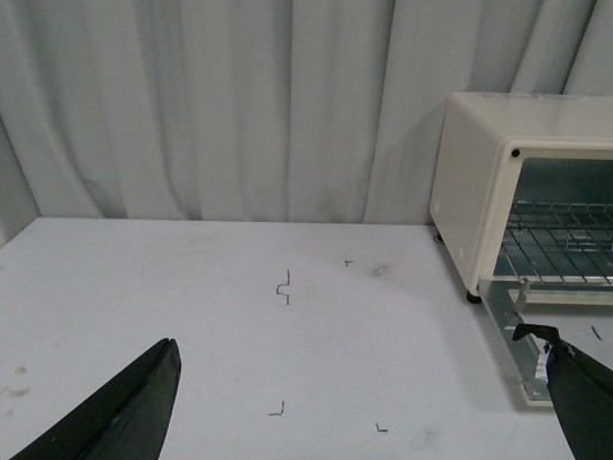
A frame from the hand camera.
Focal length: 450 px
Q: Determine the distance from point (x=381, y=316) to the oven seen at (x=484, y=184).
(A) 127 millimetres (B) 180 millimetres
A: B
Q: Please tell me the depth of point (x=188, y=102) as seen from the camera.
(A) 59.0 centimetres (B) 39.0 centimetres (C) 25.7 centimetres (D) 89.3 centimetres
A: A
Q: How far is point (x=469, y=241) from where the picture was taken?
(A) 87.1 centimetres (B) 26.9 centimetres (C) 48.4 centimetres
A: C
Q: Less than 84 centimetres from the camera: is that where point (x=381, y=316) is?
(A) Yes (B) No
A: A
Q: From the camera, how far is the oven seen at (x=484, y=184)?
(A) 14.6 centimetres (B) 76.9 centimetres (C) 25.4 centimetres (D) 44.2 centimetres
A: D
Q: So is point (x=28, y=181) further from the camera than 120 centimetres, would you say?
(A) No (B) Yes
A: A
